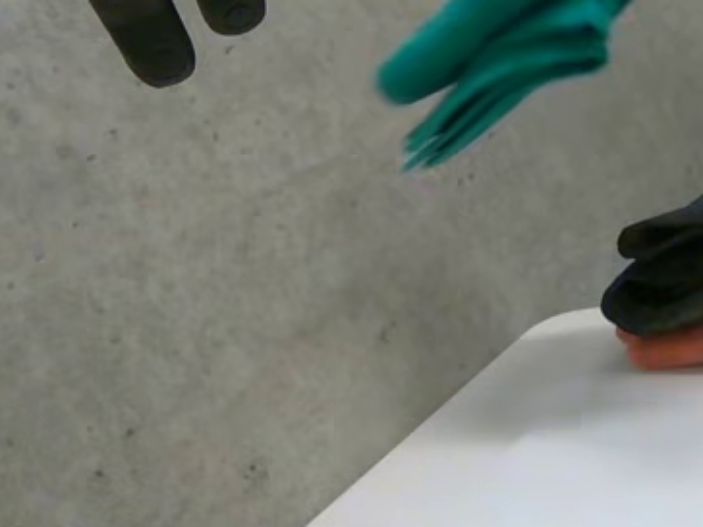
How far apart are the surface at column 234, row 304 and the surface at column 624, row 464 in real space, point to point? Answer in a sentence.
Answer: Between the surface at column 234, row 304 and the surface at column 624, row 464, the distance is 38.7 centimetres.
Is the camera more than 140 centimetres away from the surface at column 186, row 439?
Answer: No.
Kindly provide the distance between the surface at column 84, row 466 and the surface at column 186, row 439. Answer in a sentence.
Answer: The distance separating the surface at column 84, row 466 and the surface at column 186, row 439 is roughly 8.6 centimetres.
